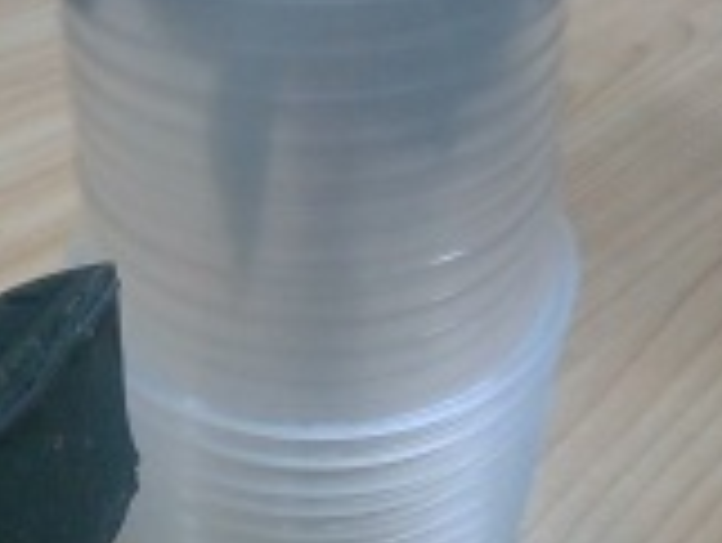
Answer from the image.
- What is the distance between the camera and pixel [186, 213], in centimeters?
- About 10.7 centimeters from the camera.
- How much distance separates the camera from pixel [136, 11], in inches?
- 3.9 inches, roughly.
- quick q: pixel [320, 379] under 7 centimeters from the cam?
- no
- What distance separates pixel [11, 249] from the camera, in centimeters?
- It's roughly 28.5 centimeters from the lens.
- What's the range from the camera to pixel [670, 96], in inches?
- It's roughly 14.3 inches from the lens.
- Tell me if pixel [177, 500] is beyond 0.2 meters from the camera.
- no
